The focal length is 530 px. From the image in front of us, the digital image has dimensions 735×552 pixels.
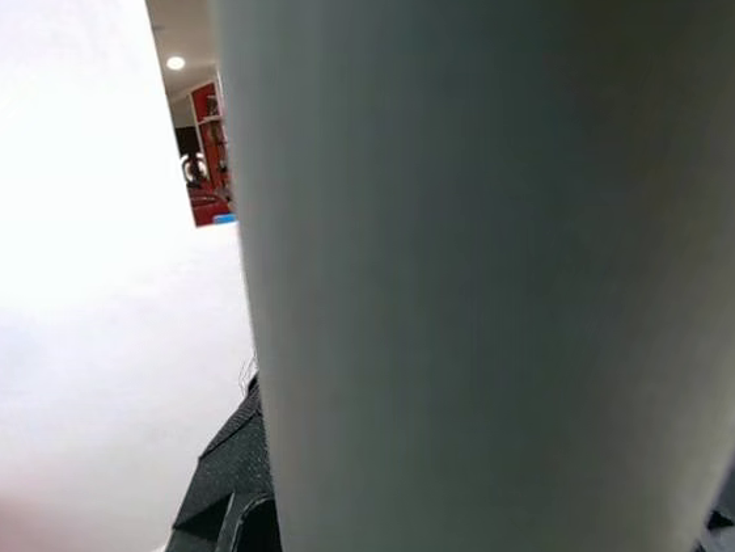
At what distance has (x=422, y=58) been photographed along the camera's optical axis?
4.8cm

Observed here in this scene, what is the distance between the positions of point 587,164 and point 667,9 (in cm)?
1.4

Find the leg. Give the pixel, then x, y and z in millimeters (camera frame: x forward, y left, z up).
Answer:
(481,285), at (50, -11, -1)

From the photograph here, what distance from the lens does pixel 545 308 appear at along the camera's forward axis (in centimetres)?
4.9

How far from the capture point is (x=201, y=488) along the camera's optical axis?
72mm

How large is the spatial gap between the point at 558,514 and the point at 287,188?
0.04 metres

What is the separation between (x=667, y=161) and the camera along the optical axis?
0.05 meters

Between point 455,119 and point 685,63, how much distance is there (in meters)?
0.02

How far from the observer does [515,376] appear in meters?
0.05

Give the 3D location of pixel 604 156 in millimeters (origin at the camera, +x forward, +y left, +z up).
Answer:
(47, -21, 11)

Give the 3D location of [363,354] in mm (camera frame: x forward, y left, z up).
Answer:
(52, 0, -8)

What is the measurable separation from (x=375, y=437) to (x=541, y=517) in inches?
0.76

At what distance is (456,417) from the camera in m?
0.05

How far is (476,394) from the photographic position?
0.167ft

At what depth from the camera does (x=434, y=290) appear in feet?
0.17
